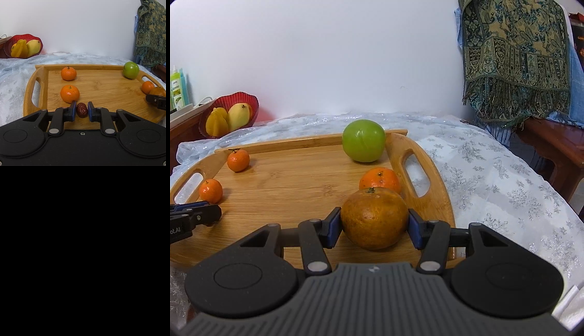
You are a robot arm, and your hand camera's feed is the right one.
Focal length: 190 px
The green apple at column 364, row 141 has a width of 6 centimetres.
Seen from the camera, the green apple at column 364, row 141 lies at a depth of 24 centimetres.
